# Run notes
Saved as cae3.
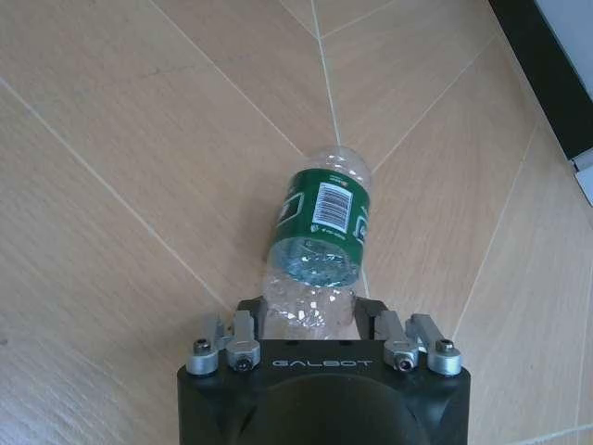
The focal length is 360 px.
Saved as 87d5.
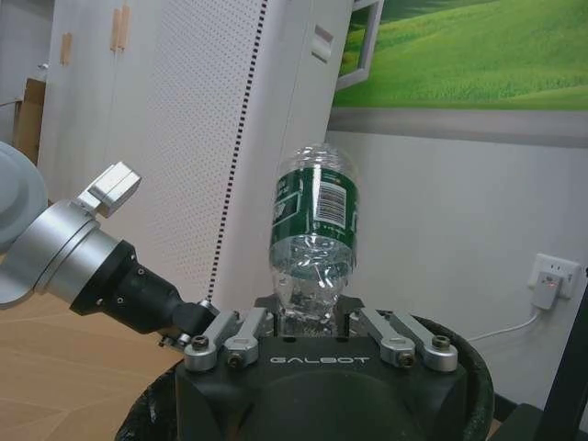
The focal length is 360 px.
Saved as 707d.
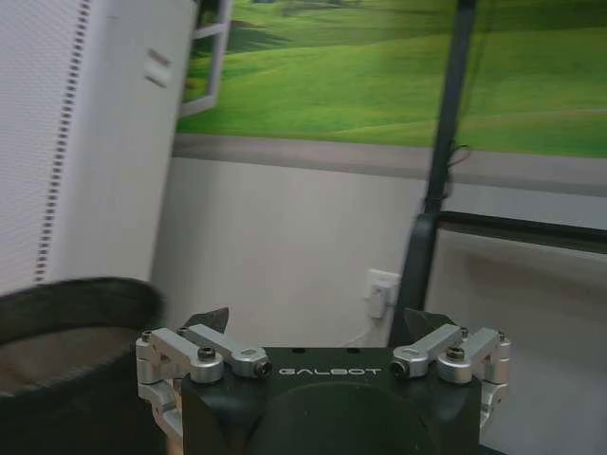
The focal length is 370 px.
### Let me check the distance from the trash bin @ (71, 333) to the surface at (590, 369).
1008 mm

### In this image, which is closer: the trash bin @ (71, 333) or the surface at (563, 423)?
the trash bin @ (71, 333)

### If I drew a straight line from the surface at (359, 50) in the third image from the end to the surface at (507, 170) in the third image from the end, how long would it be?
266 mm

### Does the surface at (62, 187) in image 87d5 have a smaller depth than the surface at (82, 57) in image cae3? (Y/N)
N

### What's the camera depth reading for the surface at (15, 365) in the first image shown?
173 mm

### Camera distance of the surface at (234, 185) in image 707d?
1207 mm

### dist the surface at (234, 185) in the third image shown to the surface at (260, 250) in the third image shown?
235 mm

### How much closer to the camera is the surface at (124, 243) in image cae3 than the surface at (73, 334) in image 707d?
255 mm

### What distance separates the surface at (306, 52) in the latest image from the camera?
1130 mm

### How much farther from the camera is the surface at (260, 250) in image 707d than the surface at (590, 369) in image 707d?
345 mm

